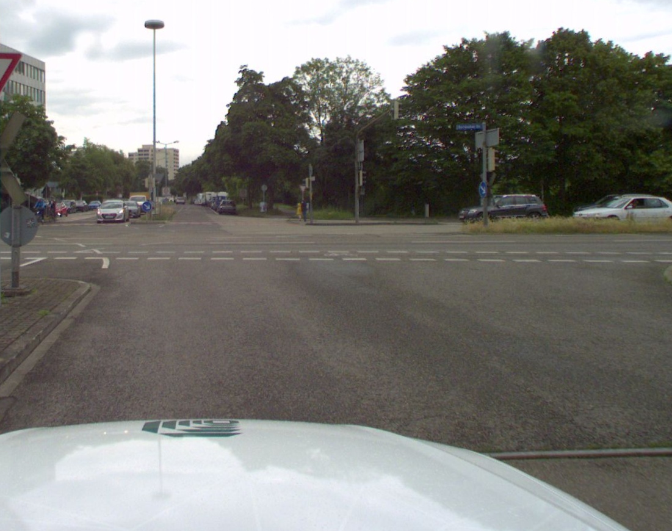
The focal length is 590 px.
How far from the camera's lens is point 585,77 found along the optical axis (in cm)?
4640

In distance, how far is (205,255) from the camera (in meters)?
13.5

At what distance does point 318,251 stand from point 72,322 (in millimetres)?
8604

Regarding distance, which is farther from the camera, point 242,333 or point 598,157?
point 598,157

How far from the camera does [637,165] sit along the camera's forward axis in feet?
156

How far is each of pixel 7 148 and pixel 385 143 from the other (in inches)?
1191

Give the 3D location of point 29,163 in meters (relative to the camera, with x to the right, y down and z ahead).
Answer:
(-21.25, -6.84, 37.14)

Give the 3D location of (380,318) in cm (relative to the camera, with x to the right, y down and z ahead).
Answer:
(42, 59, 740)

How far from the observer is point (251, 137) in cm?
5401

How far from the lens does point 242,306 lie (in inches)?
300

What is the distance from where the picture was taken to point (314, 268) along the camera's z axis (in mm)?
11366

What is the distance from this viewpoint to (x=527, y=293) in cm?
944

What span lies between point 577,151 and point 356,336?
44304 millimetres

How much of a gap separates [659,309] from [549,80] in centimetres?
4238

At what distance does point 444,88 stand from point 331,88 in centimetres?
1268

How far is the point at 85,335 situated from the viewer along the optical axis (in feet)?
19.8

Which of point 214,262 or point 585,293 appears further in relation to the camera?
point 214,262

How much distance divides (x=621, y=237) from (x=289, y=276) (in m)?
15.2

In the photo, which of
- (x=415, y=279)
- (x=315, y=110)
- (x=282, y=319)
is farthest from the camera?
(x=315, y=110)

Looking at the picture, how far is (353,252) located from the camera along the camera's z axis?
14.4m

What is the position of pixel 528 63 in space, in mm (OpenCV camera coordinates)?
(13272, -14669, 46676)

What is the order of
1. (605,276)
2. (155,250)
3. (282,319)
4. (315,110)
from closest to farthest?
(282,319), (605,276), (155,250), (315,110)
